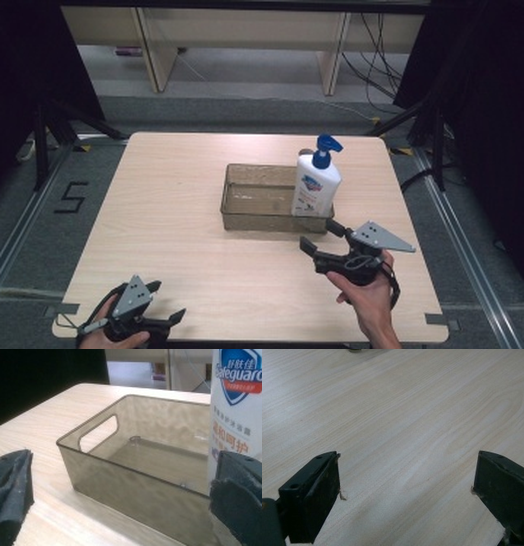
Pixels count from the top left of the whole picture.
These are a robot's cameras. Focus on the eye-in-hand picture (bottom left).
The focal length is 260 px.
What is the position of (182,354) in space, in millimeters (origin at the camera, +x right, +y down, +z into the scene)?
(320, -587, 1683)

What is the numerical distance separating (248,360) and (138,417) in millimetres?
265

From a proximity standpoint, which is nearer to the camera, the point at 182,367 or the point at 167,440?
the point at 167,440

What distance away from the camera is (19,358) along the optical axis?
4.378 feet

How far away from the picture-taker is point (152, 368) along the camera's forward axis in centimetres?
228.1

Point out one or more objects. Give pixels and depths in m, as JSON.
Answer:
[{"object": "bin", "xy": [131, 489], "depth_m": 0.263}]

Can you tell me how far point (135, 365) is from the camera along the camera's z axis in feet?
8.726

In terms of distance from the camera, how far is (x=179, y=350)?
1681 millimetres

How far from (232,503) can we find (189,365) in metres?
1.733

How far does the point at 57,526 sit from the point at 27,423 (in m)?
0.331

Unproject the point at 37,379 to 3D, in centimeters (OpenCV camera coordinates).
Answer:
(-54.6, -39.7, 145.3)

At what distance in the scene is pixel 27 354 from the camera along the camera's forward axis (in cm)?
136.6

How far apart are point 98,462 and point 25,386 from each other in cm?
131.7

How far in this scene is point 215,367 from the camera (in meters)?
0.193

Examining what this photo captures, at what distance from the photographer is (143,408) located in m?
0.402

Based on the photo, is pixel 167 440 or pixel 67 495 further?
pixel 167 440

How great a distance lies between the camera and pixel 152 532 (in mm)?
280

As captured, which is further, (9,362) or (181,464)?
(9,362)
